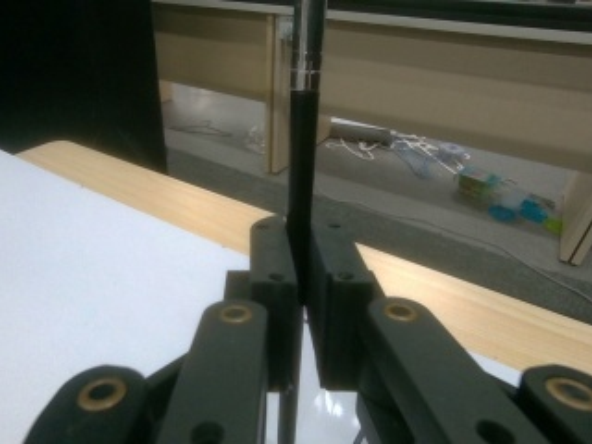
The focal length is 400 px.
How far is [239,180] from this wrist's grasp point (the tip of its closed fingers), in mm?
1734

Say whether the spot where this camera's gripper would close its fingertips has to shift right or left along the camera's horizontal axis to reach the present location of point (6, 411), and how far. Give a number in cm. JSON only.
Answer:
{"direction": "left", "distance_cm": 16.0}

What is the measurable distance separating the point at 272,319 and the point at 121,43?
129.1 cm

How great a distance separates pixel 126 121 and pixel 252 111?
1349mm

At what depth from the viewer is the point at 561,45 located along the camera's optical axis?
113.0 cm

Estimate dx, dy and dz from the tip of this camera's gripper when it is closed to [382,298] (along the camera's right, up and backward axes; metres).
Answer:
(0.017, -0.008, 0.037)

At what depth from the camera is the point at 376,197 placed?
1748 millimetres

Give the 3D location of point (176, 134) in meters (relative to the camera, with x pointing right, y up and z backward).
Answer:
(-0.677, 0.498, -2.225)

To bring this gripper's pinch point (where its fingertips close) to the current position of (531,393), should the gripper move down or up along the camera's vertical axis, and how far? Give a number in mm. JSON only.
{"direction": "down", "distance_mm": 17}

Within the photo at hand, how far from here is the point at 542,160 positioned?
130.3 centimetres

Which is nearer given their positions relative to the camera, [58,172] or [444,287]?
[444,287]

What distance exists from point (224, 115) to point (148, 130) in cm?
118.5

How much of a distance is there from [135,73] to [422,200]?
3.993 ft

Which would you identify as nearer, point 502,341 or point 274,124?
point 502,341

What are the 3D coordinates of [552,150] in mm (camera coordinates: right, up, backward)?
(764, 214, -1275)

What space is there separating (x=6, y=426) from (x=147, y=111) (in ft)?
4.067

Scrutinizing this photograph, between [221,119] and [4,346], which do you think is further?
[221,119]

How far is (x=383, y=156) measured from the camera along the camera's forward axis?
2.071 m

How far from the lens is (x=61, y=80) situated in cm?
100.4

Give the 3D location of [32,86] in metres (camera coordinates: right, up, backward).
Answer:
(-0.651, 0.337, -0.933)

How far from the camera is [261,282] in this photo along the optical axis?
3.06 inches

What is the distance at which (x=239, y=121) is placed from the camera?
2385 millimetres

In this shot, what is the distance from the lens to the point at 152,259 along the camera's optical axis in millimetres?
328

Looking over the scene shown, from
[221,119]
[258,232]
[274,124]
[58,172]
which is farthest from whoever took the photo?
[221,119]

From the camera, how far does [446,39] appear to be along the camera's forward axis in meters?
1.264

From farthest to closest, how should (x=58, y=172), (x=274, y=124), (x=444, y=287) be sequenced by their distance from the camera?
(x=274, y=124) → (x=58, y=172) → (x=444, y=287)

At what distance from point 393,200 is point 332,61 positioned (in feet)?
2.027
